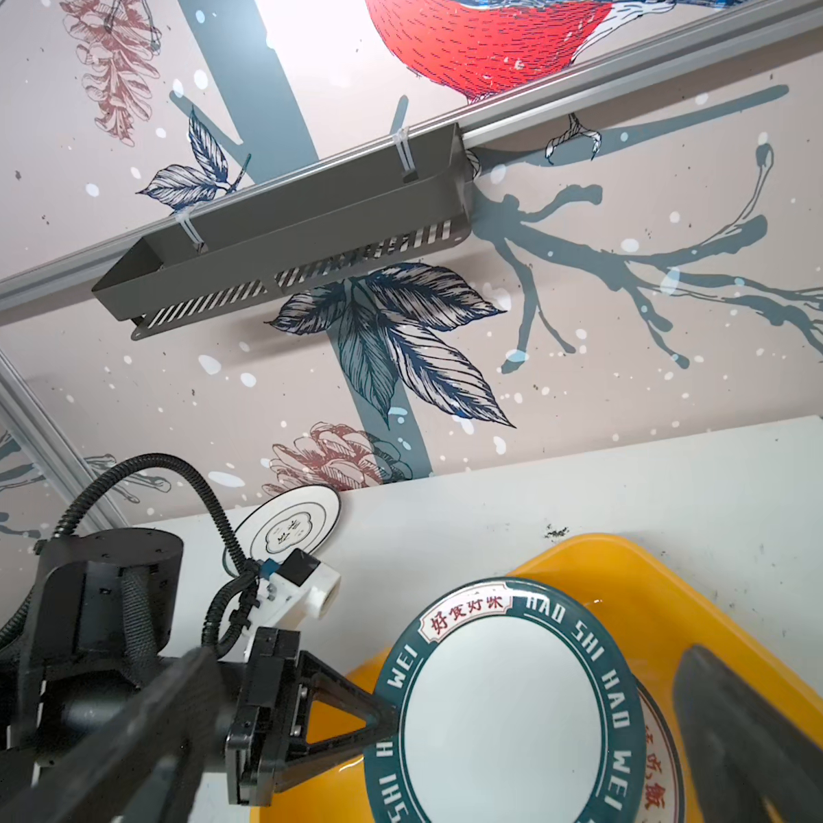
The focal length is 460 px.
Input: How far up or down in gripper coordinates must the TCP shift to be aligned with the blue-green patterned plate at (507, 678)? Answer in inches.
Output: In gripper coordinates, the vertical correction needed to align with the blue-green patterned plate at (507, 678) is 8.4 in down.
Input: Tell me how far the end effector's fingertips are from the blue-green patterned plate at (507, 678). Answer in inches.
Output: The separation between the fingertips and the blue-green patterned plate at (507, 678) measures 10.3 in.
